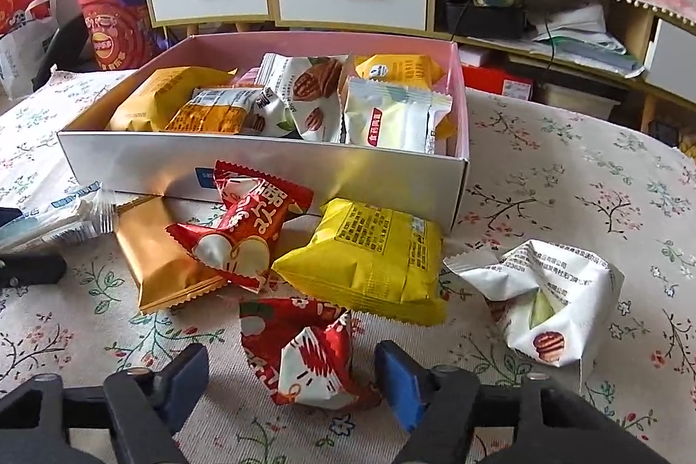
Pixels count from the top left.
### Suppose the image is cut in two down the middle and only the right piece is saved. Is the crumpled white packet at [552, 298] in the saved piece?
yes

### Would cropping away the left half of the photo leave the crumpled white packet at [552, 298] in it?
yes

